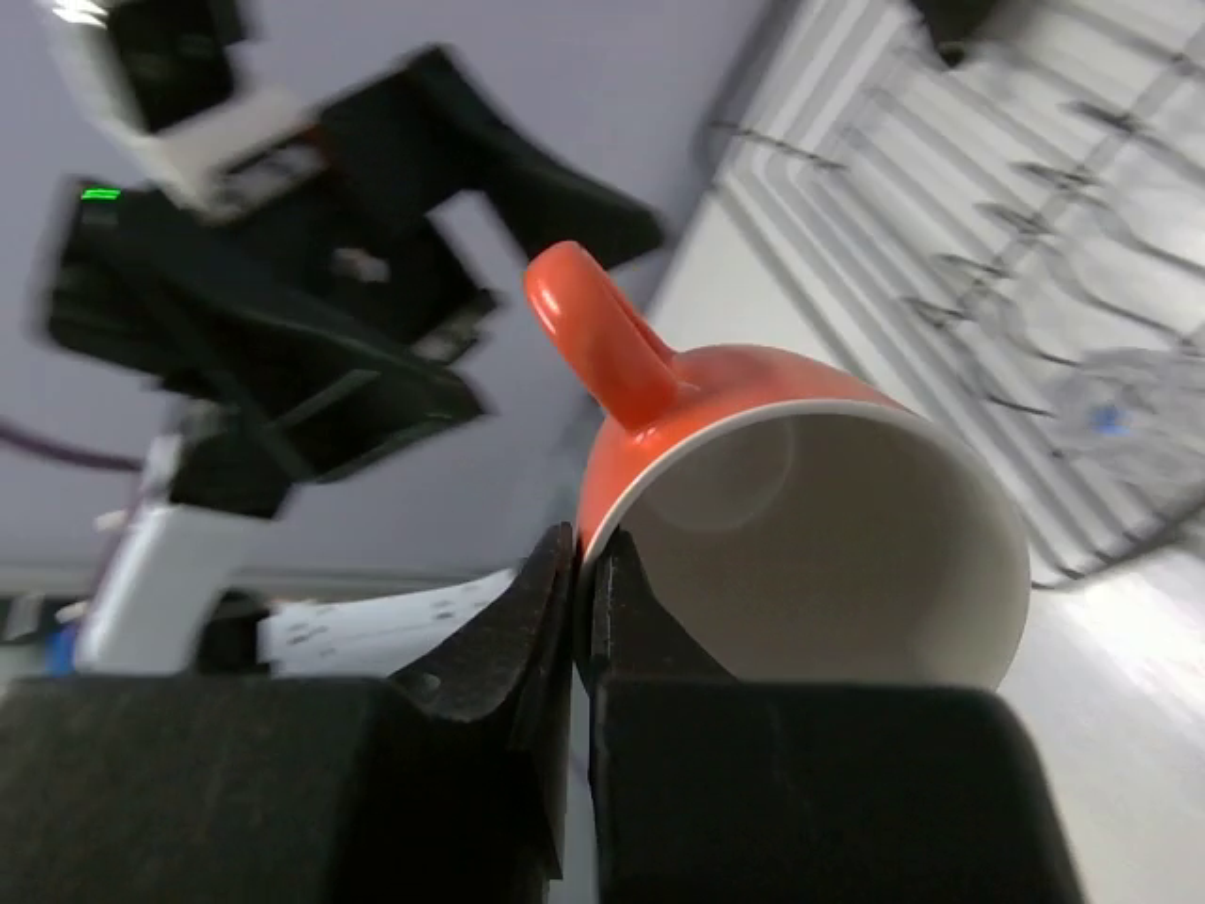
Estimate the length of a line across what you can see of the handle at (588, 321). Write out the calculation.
Physical size ≈ 3.6 cm
Endpoints: (535, 259), (666, 412)
Apparent size = sqrt((666 - 535)^2 + (412 - 259)^2) = 201 px
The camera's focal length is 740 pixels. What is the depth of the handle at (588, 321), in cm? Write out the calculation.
Depth = focal length * physical size / apparent size = 740 * 3.6 / 201 = 13.3 cm
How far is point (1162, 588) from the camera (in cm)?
35.4
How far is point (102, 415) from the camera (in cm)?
66.2
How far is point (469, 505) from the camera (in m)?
0.911
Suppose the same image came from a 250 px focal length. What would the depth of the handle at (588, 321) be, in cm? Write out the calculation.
Depth = focal length * physical size / apparent size = 250 * 3.6 / 201 = 4.5 cm
